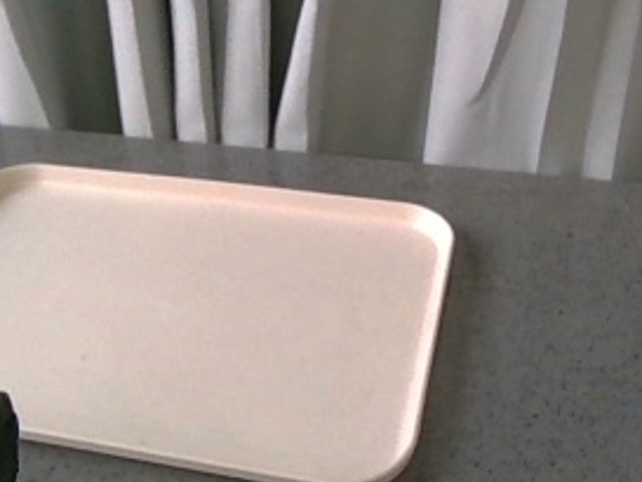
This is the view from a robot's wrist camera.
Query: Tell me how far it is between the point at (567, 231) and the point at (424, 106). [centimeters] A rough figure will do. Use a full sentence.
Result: distance from the point at (567, 231) to the point at (424, 106) is roughly 13cm
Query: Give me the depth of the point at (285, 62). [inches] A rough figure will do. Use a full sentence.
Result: The estimated depth of the point at (285, 62) from the camera is 25in.
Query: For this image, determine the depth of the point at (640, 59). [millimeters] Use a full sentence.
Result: Looking through the camera, the point at (640, 59) is about 569mm away.
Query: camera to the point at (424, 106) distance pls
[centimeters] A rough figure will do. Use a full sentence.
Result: In camera coordinates, the point at (424, 106) has a depth of 64cm.
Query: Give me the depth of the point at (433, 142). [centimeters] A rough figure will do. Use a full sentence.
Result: The depth of the point at (433, 142) is 63cm.
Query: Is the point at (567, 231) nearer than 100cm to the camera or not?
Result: yes
